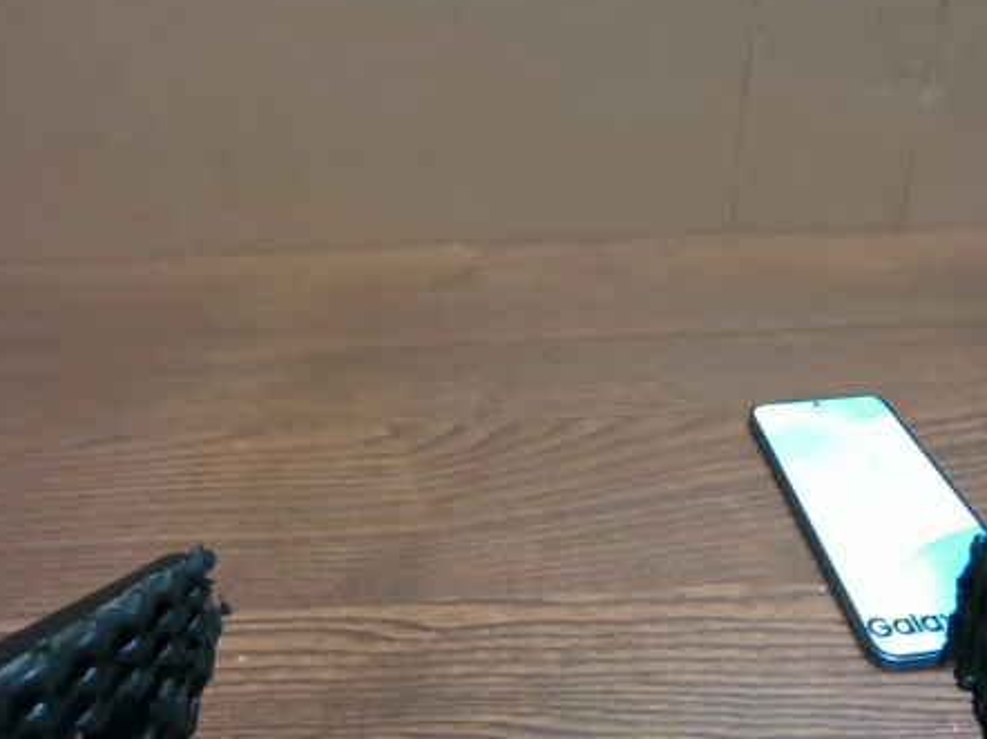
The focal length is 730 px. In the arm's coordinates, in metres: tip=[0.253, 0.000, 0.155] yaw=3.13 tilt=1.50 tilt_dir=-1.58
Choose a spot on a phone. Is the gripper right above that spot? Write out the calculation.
Phone: pixel (889, 525)
Spot straight below the gripper: below the picture
Offset right in the picture ≈ 0.140 m
Offset up in the picture ≈ 0.165 m
Picture right, in the arm's axes = (cos(yaw), sin(yaw)) = (cos(3.13), sin(3.13)) = (-1.000, 0.012)
Picture up, in the arm's axes = (-sin(yaw), cos(yaw)) = (-0.012, -1.000)
Move = offset right × picture right + offset up × picture up = 0.140 × (-1.000, 0.012) + 0.165 × (-0.012, -1.000) = (-0.142, -0.163) m
Goal = tip + move = (0.253, 0.000) + (-0.142, -0.163) = (0.111, -0.163) m
Length of the move = √((-0.142)² + (-0.163)²) = 0.216 m
Lined up (within 0.02 m)? 0.216 ≥ 0.02, so no
